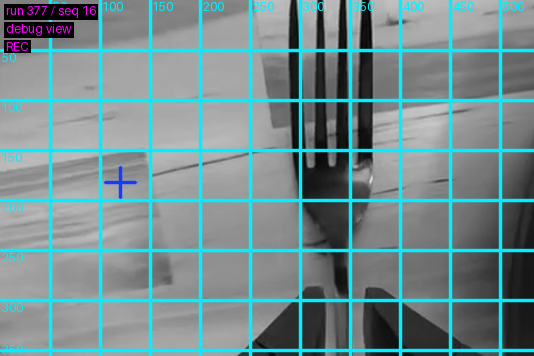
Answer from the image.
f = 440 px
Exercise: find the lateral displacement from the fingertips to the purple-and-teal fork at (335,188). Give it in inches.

Left: 0.1 inches

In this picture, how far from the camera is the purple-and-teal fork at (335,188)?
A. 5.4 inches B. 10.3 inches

A

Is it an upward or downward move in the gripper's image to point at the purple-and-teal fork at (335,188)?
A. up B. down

A

